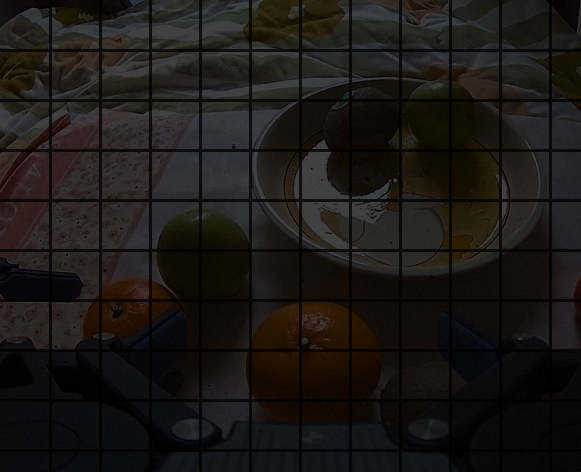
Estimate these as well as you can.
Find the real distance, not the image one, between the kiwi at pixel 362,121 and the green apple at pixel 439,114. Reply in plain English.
distance from the kiwi at pixel 362,121 to the green apple at pixel 439,114 is roughly 5.7 cm
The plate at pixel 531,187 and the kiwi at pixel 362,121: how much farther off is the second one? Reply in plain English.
The front-to-back separation from the plate at pixel 531,187 back to the kiwi at pixel 362,121 is 4.0 cm.
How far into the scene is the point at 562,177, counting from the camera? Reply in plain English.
Along the camera's viewing axis, the point at 562,177 is 26.4 cm out.
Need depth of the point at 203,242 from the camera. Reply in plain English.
The point at 203,242 appears at a camera distance of 21.0 cm.
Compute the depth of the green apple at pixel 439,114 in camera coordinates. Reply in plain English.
The green apple at pixel 439,114 is at a depth of 26.0 cm.
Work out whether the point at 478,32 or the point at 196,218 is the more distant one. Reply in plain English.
Of the point at 478,32 and the point at 196,218, the more remote from the camera is the point at 478,32.
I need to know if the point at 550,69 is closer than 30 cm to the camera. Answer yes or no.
No
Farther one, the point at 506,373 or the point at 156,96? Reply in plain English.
Of the pair the point at 506,373 and the point at 156,96, the one farther out is the point at 156,96.
